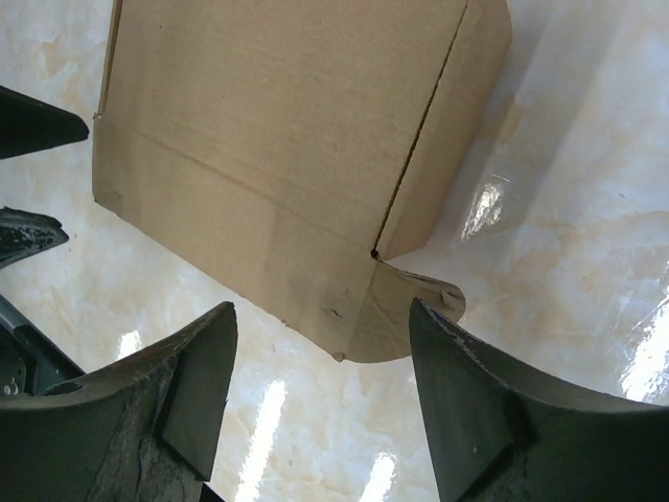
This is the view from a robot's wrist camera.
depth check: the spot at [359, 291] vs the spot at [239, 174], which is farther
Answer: My answer is the spot at [239, 174].
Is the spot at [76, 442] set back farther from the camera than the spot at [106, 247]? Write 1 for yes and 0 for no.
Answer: 0
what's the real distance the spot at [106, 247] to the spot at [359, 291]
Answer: 0.251 m
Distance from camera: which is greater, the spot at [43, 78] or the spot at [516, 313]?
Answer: That would be the spot at [43, 78].
